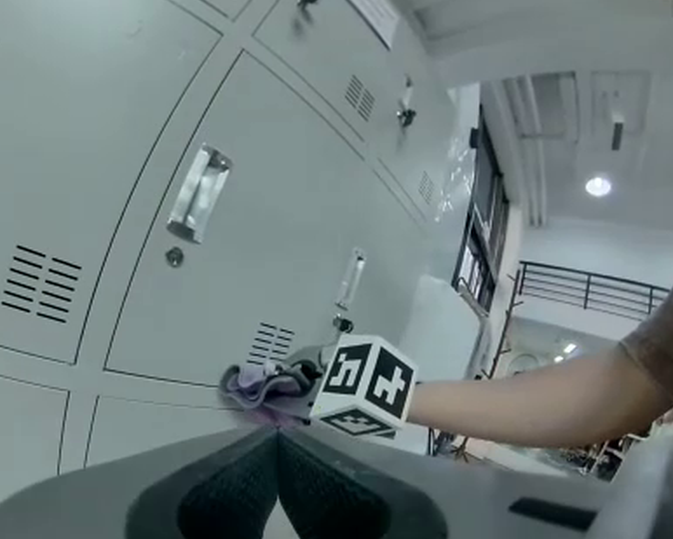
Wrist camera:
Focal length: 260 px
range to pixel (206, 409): 28.5 centimetres
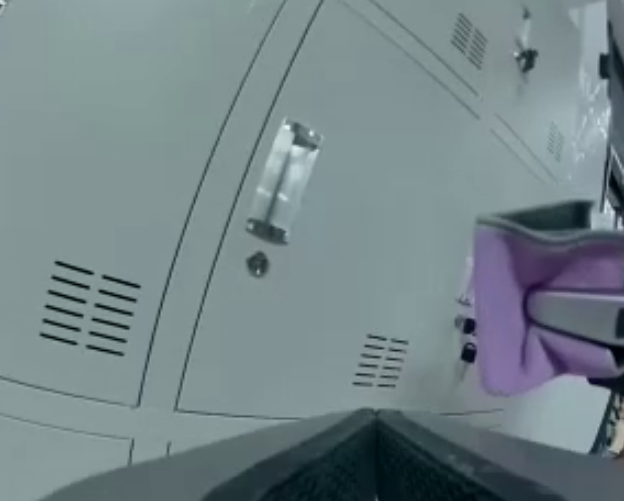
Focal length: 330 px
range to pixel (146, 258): 25.2 centimetres
